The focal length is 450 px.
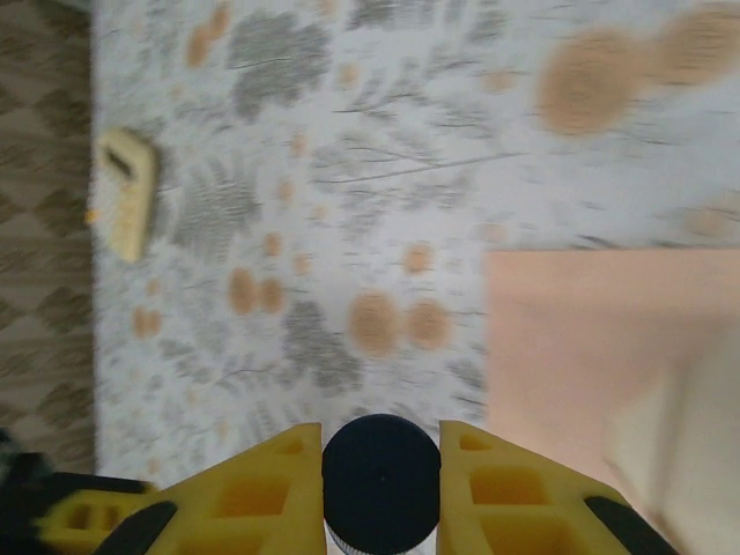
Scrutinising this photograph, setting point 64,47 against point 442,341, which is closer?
point 442,341

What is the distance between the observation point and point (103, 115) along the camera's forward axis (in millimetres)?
584

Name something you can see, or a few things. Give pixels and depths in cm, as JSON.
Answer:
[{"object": "envelope", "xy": [579, 347], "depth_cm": 20.2}, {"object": "calculator", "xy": [128, 190], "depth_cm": 47.6}]

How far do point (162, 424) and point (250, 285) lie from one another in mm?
231

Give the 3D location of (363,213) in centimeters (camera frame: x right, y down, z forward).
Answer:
(-0.6, -4.1, 28.9)

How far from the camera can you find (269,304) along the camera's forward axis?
35.6 centimetres

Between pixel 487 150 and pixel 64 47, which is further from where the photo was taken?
pixel 64 47

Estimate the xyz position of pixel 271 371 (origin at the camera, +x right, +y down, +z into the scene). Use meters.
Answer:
(-0.081, 0.075, 0.356)

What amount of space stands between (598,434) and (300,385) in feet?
0.675

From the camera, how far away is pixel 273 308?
13.87 inches

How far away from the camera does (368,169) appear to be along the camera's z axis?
0.285 m

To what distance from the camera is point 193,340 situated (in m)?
0.437

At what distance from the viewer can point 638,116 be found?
0.613 ft

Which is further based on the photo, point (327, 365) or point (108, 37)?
point (108, 37)

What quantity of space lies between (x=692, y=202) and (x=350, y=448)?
0.552 feet

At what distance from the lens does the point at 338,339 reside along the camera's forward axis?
307 mm

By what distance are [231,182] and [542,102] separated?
0.268 meters

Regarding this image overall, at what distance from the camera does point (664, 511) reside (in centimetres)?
18.0
